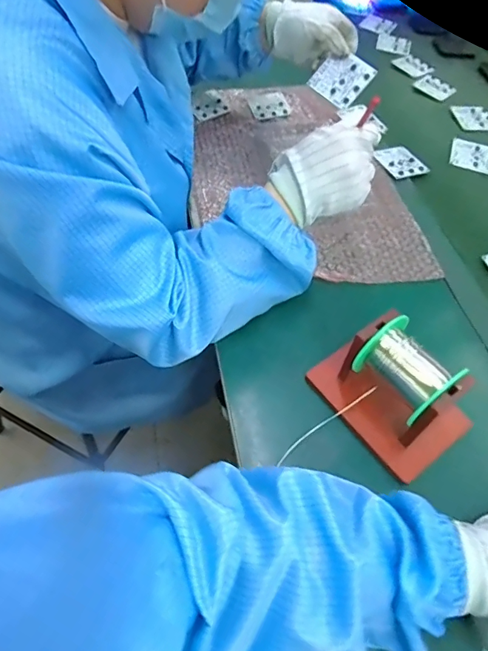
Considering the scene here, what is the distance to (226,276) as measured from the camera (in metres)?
0.447

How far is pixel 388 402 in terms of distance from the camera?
42.2 cm

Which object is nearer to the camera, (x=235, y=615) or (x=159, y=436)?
(x=235, y=615)

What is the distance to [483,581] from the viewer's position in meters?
0.305

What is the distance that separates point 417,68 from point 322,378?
80.7 centimetres

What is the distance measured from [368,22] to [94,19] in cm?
92.5

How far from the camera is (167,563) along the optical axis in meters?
0.254

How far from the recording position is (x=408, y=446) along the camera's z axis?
41.3 cm

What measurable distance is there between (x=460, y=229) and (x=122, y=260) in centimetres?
46.8

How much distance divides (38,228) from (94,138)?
87mm

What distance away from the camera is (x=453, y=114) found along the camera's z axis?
2.671ft

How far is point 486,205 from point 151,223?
0.508 meters

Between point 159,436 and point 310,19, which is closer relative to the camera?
point 310,19

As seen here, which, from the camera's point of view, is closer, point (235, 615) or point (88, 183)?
point (235, 615)

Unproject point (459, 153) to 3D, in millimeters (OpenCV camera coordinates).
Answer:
(359, -286, 731)

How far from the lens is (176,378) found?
0.763 meters

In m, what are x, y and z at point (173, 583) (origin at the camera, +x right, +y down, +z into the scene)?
(-0.040, 0.147, 0.250)

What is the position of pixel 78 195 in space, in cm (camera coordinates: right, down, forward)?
(-13.4, -10.5, 35.4)

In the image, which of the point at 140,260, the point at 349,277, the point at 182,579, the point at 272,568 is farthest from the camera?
the point at 349,277

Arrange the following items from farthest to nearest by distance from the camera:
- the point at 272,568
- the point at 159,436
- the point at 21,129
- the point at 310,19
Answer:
the point at 159,436
the point at 310,19
the point at 21,129
the point at 272,568

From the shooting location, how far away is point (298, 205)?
477 mm

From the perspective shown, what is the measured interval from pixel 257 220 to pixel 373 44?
78.6cm

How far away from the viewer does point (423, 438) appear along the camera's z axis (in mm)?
413
